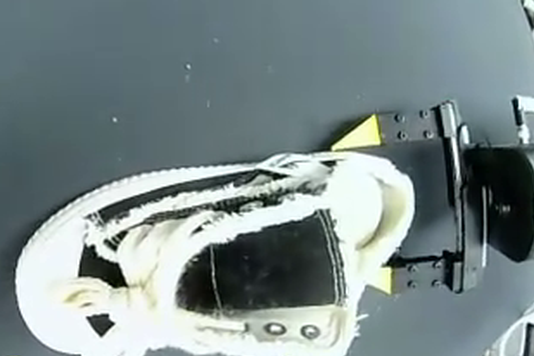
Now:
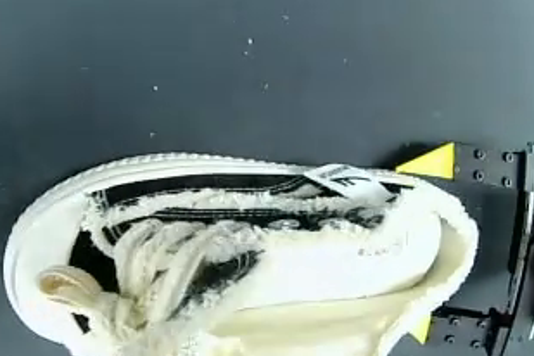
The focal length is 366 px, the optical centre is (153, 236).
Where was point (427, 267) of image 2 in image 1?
[376, 224]
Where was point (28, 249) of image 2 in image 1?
[41, 273]
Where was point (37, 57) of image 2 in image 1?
[6, 104]
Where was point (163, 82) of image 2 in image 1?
[122, 110]
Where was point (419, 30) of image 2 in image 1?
[333, 25]
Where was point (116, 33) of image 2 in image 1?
[75, 74]
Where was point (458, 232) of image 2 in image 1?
[395, 187]
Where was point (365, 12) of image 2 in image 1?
[284, 20]
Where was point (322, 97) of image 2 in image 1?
[258, 100]
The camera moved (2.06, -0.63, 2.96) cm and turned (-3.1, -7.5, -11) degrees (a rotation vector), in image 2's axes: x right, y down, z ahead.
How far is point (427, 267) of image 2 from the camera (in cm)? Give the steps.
In image 1: (376, 224)
Lens distortion: too large to triangulate
Estimated depth ~ 17.0 cm
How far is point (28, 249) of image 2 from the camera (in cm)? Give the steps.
In image 1: (41, 273)
Lens distortion: too large to triangulate
Estimated depth ~ 18.0 cm
